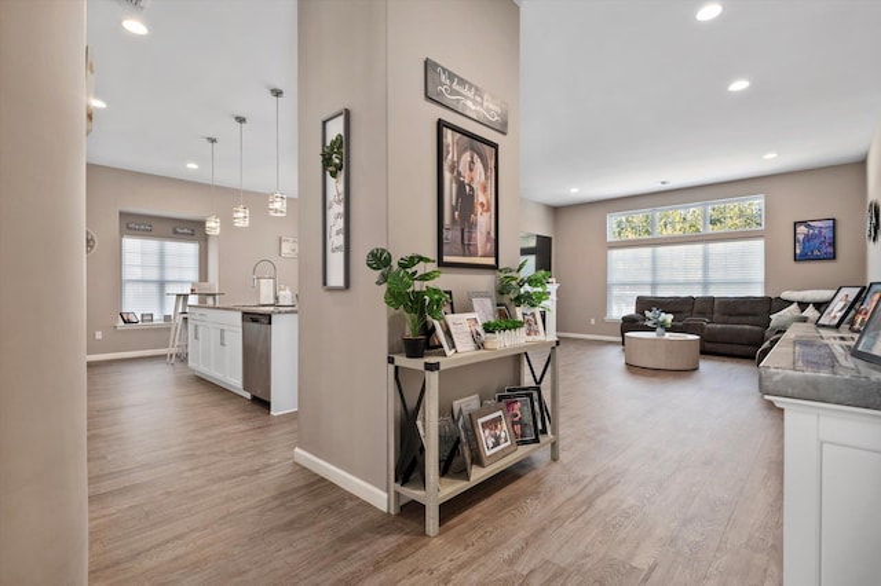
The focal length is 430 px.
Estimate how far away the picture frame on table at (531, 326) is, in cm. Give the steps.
Opposite edges: (528, 306), (533, 340)
Physical span ≈ 21.1 cm
Span in pixels = √((533 - 528)² + (340 - 306)²) = 34 px
Depth = focal length × physical span / span in pixels = 430 × 21.1 / 34 = 266.9 cm
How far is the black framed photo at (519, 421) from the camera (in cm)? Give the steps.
Opposite edges: (514, 392), (522, 445)
Physical span ≈ 31.4 cm
Span in pixels = √((522 - 514)² + (445 - 392)²) = 54 px
Depth = focal length × physical span / span in pixels = 430 × 31.4 / 54 = 250.0 cm
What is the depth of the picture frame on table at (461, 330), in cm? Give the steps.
Opposite edges: (460, 313), (473, 350)
Physical span ≈ 20.2 cm
Span in pixels = √((473 - 460)² + (350 - 313)²) = 39 px
Depth = focal length × physical span / span in pixels = 430 × 20.2 / 39 = 222.7 cm
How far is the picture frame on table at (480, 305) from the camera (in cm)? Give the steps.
Opposite edges: (482, 291), (482, 322)
Physical span ≈ 18.0 cm
Span in pixels = 322 - 291 = 31 px
Depth = focal length × physical span / span in pixels = 430 × 18.0 / 31 = 249.7 cm
